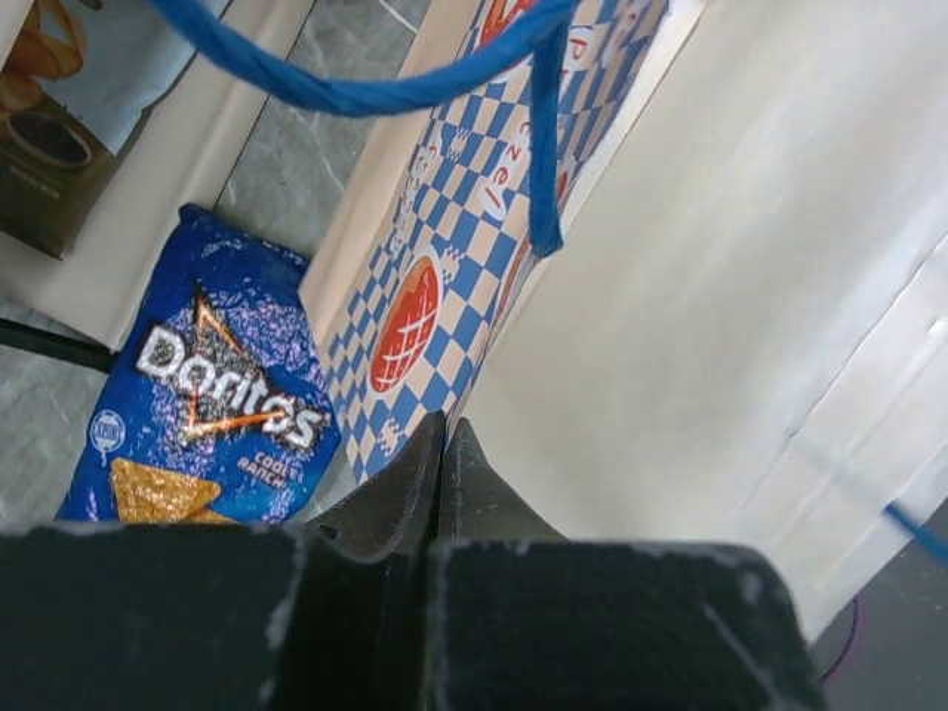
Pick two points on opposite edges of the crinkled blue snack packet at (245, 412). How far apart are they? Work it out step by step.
True size ≈ 16.2 cm
Endpoints: (119, 358), (333, 450)
Size in pixels = √((333 - 119)² + (450 - 358)²) = 233 px
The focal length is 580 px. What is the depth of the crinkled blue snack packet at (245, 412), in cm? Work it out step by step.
Distance from the camera = focal length · true size / size in pixels = 580 · 16.2 / 233 = 40.3 cm
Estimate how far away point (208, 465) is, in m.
0.409
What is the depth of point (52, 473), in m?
0.454
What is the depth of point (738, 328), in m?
0.333
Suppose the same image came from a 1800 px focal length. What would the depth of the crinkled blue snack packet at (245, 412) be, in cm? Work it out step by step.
Distance from the camera = focal length · true size / size in pixels = 1800 · 16.2 / 233 = 125.2 cm
